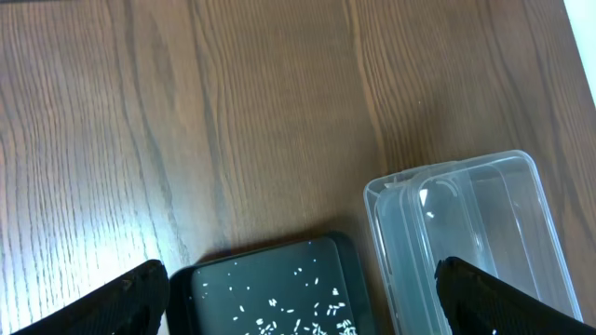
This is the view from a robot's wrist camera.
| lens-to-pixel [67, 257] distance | 29.5 centimeters |
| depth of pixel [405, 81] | 39.3 centimeters |
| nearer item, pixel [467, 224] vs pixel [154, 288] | Pixel [154, 288] |
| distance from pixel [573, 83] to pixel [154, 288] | 59.8 centimeters |
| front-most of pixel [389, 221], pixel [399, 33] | Pixel [389, 221] |
